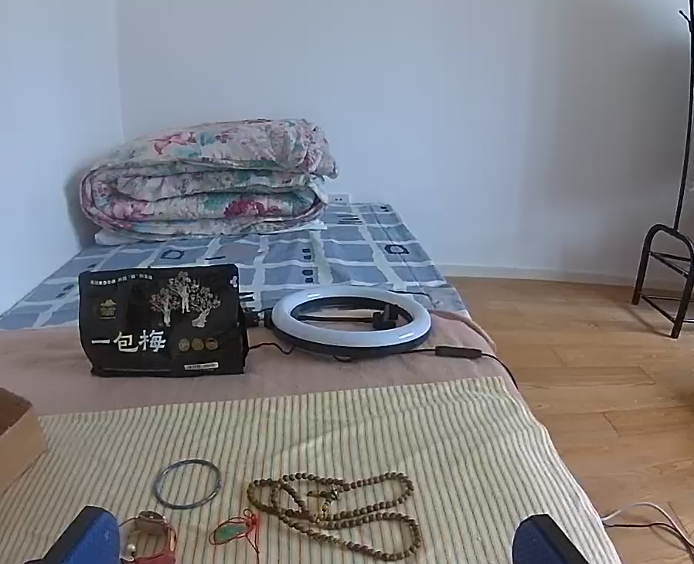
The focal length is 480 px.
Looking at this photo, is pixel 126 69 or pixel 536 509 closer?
pixel 536 509

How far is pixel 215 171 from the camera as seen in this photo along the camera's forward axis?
4.217ft

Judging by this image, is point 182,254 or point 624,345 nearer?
point 182,254

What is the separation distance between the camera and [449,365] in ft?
2.152

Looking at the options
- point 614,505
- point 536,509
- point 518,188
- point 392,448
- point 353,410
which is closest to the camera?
point 536,509

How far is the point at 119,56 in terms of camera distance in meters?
1.540

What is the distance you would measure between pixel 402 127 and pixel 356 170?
0.796ft

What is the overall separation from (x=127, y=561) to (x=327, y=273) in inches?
31.19

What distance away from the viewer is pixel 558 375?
50.40 inches

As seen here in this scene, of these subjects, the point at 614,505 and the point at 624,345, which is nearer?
the point at 614,505

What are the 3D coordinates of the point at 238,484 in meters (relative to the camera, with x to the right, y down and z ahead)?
(-0.106, 0.196, 0.425)

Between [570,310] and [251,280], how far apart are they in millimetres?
1295

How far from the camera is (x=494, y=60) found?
1671mm

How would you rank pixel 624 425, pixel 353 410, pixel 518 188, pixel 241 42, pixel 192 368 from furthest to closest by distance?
pixel 518 188, pixel 241 42, pixel 624 425, pixel 192 368, pixel 353 410

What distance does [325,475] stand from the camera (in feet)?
1.451

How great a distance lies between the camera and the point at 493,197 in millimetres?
1870

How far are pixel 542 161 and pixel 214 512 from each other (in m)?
1.860

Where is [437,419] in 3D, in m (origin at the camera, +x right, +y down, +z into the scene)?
(0.107, 0.156, 0.527)

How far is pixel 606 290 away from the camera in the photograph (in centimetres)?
194.9

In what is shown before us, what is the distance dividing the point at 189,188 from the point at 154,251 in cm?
21.2

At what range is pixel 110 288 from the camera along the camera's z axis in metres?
0.597

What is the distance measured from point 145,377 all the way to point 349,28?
4.918ft

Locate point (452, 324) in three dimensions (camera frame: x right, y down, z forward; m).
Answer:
(0.178, 0.067, 0.787)
